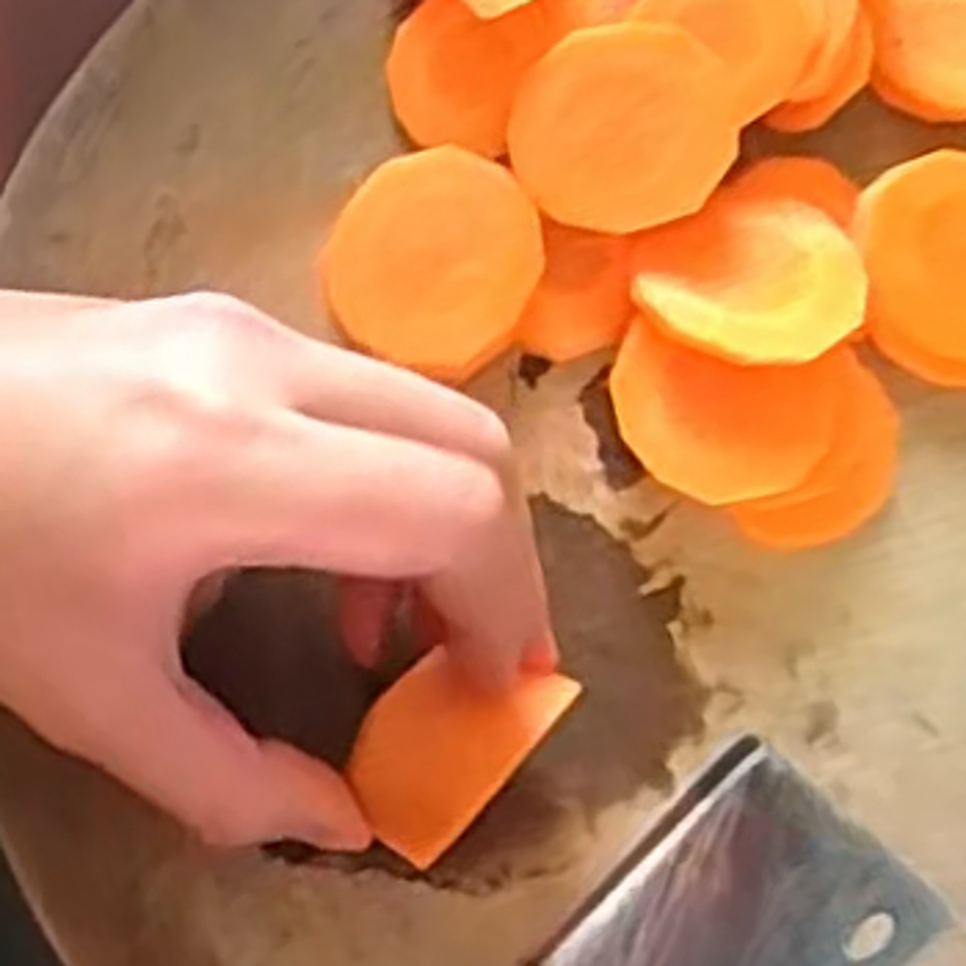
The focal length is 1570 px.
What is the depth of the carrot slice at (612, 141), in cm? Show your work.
Opposite edges: (508, 123), (746, 121)
True span ≈ 5.2 cm
Apparent span = √((746 − 508)² + (123 − 121)²) = 238 px
Depth = focal length × true span / apparent span = 1570 × 5.2 / 238 = 34.3 cm
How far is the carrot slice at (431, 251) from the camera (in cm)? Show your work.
Opposite edges: (479, 156), (383, 360)
True span ≈ 4.9 cm
Apparent span = √((479 − 383)² + (360 − 156)²) = 225 px
Depth = focal length × true span / apparent span = 1570 × 4.9 / 225 = 34.2 cm
